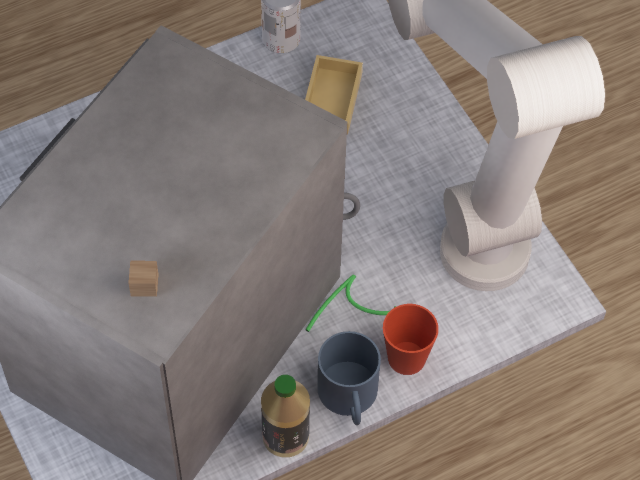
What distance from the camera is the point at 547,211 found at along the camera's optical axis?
3728 mm

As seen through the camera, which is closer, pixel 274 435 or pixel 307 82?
pixel 274 435

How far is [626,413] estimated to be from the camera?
11.363 feet

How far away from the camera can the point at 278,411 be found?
2297 mm

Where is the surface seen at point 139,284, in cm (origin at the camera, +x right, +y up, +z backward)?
(-22.7, -5.6, -205.2)

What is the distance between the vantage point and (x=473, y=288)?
255.4 centimetres

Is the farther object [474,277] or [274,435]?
[474,277]

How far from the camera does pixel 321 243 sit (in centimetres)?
238.6

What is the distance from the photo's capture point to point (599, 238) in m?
3.691

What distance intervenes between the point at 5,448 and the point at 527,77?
5.765 feet

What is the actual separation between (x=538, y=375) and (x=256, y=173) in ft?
4.889

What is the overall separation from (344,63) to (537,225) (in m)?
0.495

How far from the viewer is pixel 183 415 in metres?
2.196

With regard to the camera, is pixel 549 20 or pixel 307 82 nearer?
pixel 307 82

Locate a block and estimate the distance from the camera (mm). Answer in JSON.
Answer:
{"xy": [143, 278], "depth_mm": 2053}

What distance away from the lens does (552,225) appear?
12.166ft

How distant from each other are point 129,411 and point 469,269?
0.617m

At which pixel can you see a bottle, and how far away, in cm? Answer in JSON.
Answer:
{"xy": [285, 417], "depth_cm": 230.0}

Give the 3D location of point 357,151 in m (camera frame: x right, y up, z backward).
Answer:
(0.062, 0.146, -2.695)
